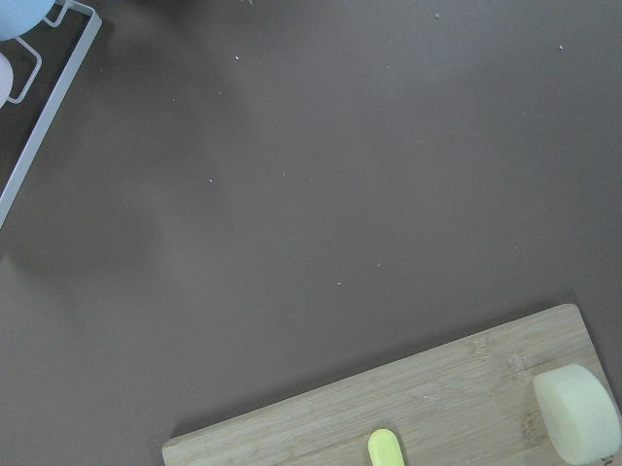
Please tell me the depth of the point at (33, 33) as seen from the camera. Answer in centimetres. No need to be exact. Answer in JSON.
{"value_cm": 37}
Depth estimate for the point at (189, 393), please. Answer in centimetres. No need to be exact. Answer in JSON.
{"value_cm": 34}
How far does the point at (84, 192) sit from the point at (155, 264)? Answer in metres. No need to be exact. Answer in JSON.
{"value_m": 0.08}
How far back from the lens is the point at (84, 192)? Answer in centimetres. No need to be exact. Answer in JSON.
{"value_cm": 37}
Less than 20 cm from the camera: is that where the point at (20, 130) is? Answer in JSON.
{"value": false}
